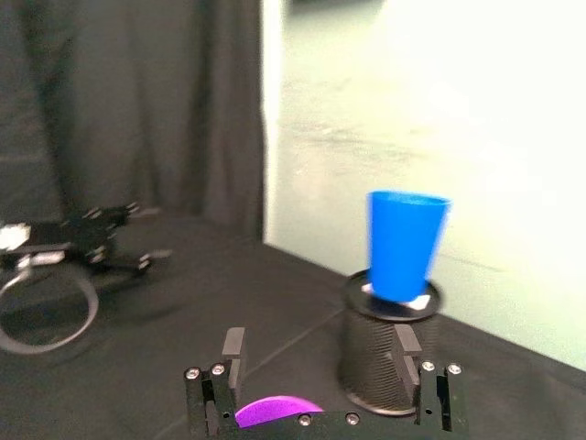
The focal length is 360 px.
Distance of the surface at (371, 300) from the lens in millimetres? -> 293 millimetres
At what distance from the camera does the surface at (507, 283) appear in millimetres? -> 667 millimetres
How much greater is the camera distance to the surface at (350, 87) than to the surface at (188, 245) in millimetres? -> 151 millimetres
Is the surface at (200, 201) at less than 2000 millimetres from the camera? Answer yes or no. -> yes
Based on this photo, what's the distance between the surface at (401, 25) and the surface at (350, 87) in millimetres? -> 159 millimetres
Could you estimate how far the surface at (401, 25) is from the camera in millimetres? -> 693 millimetres
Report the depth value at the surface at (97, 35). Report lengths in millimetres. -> 698 millimetres
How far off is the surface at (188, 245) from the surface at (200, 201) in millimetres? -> 323 millimetres
